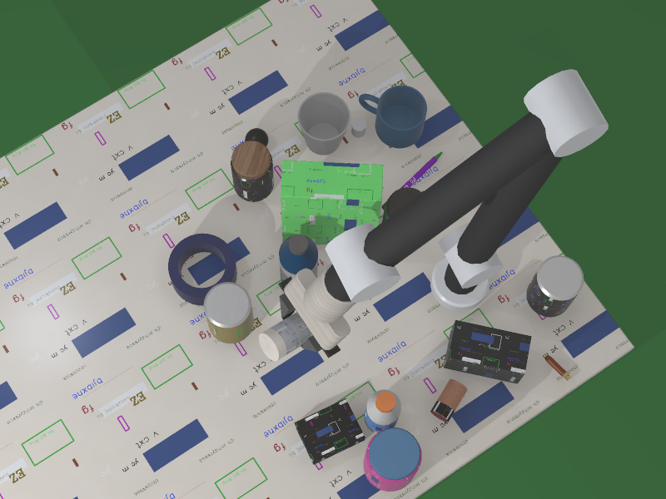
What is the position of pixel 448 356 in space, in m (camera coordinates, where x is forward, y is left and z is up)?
(2.034, -0.181, -0.168)

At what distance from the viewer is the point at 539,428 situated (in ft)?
9.648

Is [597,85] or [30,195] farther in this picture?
[597,85]

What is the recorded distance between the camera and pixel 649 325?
9.911 ft

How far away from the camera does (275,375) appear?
209.1 centimetres

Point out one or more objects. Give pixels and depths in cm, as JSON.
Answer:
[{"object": "cup", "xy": [323, 121], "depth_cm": 222.1}, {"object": "box", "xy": [329, 198], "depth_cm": 195.0}]

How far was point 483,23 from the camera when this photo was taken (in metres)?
3.253

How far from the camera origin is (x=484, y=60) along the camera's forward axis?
3222 mm

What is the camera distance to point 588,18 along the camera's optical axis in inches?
128.49

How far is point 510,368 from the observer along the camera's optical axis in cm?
202.5

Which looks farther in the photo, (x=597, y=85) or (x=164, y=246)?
(x=597, y=85)

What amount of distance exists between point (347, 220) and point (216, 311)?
0.817ft

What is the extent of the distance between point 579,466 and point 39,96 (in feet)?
5.090

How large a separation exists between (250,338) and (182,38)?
51.96 inches

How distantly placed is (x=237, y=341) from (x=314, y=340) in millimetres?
267

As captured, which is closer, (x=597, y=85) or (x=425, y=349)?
(x=425, y=349)

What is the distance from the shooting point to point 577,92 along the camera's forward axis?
4.996ft

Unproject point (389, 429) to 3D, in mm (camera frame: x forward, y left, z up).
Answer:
(1944, -84, -270)
